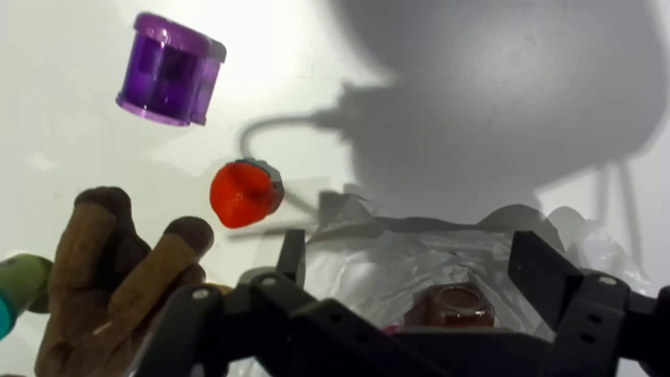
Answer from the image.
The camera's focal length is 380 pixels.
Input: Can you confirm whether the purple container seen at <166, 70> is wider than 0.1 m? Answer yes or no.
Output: No
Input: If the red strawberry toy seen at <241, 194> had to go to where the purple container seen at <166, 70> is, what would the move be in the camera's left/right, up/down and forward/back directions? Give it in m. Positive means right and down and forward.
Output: -0.040, -0.076, -0.026
